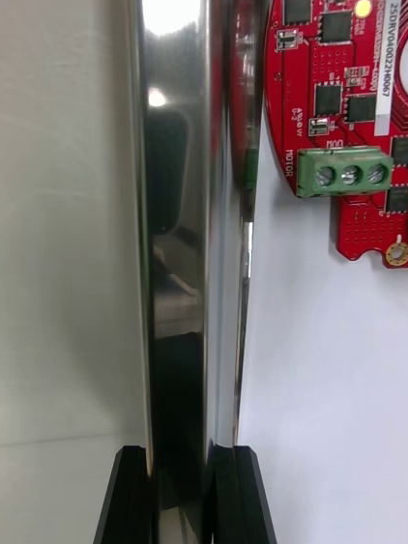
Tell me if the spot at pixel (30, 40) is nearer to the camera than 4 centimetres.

No

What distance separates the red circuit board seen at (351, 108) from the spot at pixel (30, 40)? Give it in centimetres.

Approximately 7.7 centimetres

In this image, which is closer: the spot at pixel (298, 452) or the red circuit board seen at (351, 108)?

The red circuit board seen at (351, 108)

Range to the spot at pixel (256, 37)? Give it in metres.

Approximately 0.091 metres

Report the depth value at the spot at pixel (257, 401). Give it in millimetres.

Approximately 127 millimetres

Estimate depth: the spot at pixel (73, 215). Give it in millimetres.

Approximately 93 millimetres

